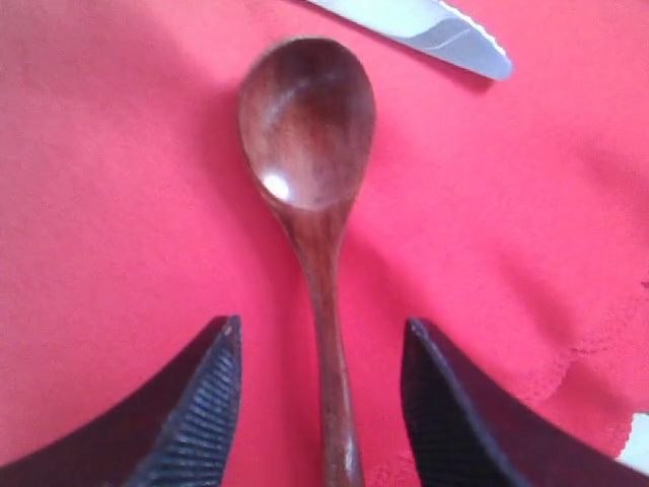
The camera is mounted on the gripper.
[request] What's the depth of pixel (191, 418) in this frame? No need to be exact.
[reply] 8cm
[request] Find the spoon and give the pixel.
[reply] (310, 132)
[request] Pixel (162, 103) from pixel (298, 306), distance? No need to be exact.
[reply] 8cm
